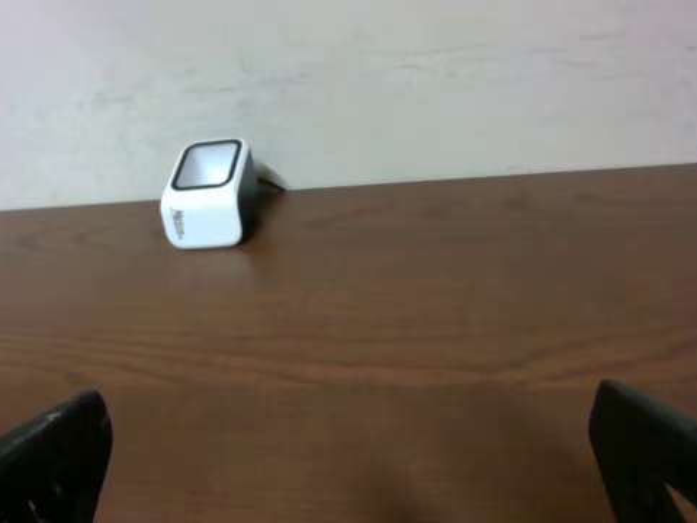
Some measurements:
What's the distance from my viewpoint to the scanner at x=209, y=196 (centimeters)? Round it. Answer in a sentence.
The image puts the scanner at x=209, y=196 at a depth of 48 centimeters.

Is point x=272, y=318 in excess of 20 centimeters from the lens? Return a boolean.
true

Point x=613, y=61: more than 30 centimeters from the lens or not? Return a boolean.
true

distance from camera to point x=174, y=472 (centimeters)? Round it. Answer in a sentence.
Along the camera's viewing axis, point x=174, y=472 is 27 centimeters out.

